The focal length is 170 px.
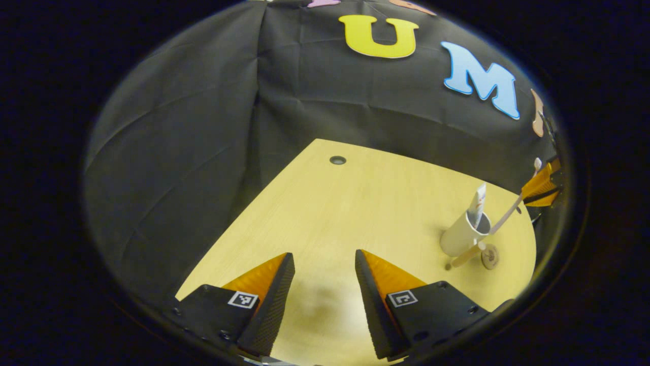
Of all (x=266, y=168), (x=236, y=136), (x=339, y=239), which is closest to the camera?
(x=339, y=239)

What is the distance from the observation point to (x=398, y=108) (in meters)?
0.526

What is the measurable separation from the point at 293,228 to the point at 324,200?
0.119 metres

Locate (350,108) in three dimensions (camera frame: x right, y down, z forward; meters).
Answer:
(0.108, -0.370, 0.611)

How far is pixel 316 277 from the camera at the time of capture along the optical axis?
0.240m

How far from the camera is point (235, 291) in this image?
2.59 inches

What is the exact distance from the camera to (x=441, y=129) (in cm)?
49.0

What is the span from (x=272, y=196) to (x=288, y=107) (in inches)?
22.59

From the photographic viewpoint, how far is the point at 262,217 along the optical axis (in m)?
0.348

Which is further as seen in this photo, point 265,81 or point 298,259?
point 265,81

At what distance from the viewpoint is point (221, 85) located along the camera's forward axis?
0.450 meters

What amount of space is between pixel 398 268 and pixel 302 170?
1.474 feet

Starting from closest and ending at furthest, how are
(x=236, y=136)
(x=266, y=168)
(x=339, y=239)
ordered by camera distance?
(x=339, y=239), (x=236, y=136), (x=266, y=168)

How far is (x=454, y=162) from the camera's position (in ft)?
1.770

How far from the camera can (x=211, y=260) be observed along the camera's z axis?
0.765 ft

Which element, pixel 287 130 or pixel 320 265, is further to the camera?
pixel 287 130

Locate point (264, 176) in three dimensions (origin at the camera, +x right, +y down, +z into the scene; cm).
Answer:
(-42.4, -6.6, 106.1)

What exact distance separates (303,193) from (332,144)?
349 mm

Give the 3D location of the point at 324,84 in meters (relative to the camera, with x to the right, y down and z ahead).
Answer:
(-0.005, -0.499, 0.578)

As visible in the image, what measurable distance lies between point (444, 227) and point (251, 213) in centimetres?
49.2

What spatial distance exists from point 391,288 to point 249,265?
26.8cm

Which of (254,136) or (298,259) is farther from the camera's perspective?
(254,136)

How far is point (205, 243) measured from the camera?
614 mm
